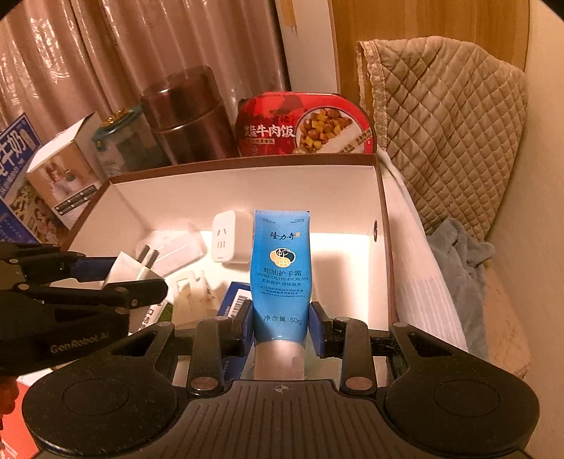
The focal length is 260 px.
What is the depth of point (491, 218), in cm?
53.4
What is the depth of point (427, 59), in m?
0.300
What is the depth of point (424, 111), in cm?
35.8
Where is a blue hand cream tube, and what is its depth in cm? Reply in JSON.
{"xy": [281, 263], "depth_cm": 15.7}
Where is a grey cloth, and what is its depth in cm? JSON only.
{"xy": [461, 257], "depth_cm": 45.2}
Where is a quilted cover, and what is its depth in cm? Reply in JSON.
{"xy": [447, 109], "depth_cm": 34.8}
